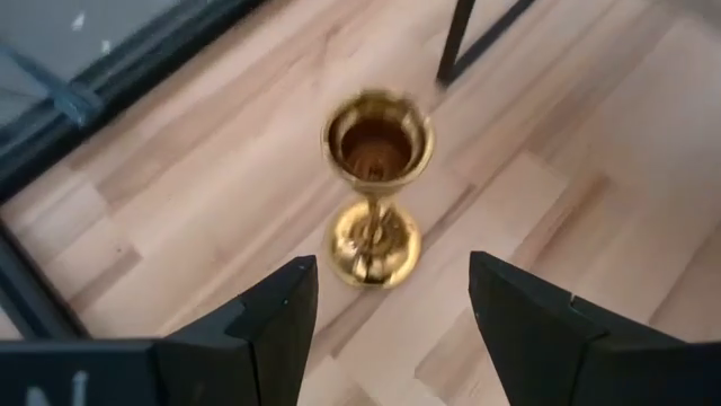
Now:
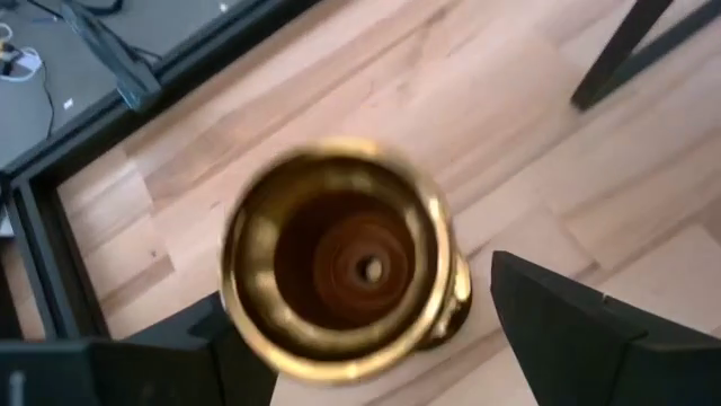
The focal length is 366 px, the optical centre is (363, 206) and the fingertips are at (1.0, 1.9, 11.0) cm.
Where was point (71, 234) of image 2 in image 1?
[24, 249]
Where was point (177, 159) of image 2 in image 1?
[126, 166]
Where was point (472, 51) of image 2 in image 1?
[364, 53]
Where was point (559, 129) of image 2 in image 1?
[430, 103]
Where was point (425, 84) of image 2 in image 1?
[333, 79]
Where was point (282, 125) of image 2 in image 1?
[221, 125]
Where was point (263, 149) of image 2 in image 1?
[207, 146]
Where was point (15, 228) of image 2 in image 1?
out of view
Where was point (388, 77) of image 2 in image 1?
[303, 77]
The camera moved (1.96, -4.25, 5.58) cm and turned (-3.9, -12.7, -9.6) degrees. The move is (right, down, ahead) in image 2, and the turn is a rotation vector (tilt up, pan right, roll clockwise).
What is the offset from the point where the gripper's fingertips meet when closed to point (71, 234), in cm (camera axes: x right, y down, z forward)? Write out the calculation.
In image 1: (24, 249)
Lens distortion: small
Corrected for the turn = (24, 249) rotated by (3.9, 12.7, 9.6) degrees = (151, 177)
Shift in x = 151 - 71 = 80 px
Pixels from centre = 151 - 363 = -212 px
Depth = (focal length × move right - pixels from centre × move ahead) / shift = (366 × 1.96 - (-212) × 5.58) / 80 = (717.36 - (-1182.96)) / 80 = 1900.32 / 80 = 23.8 cm
Right of the camera ≈ -19.3 cm
Down from the camera ≈ 1.8 cm
From the fingertips = (right, down, depth) - fingertips = (-19.3, 1.8, 23.8) - (1.0, 1.9, 11.0) = (-20.3, -0.1, 12.8) cm
Between the fingers? no
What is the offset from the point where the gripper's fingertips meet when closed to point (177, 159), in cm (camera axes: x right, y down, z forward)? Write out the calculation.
In image 1: (126, 166)
Lens distortion: small
Corrected for the turn = (126, 166) rotated by (3.9, 12.7, 9.6) degrees = (236, 117)
Shift in x = 236 - 177 = 59 px
Pixels from centre = 236 - 363 = -127 px
Depth = (focal length × move right - pixels from centre × move ahead) / shift = (366 × 1.96 - (-127) × 5.58) / 59 = (717.36 - (-708.66)) / 59 = 1426.02 / 59 = 24.2 cm
Right of the camera = (x - centre x) × depth / focal length = (177 - 363) × 24.2 / 366 = -12.3 cm
Down from the camera = (y - centre y) × depth / focal length = (159 - 206) × 24.2 / 366 = -3.1 cm
From the fingertips = (right, down, depth) - fingertips = (-12.3, -3.1, 24.2) - (1.0, 1.9, 11.0) = (-13.3, -5.0, 13.2) cm
Between the fingers? no
